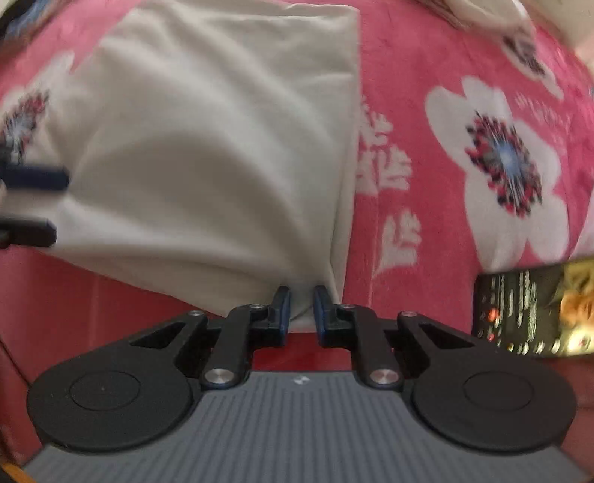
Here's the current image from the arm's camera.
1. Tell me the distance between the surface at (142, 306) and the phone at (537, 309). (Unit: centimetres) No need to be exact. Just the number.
27
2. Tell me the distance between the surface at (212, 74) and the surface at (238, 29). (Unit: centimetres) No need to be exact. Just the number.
6
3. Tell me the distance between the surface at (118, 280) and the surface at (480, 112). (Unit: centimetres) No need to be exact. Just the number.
39
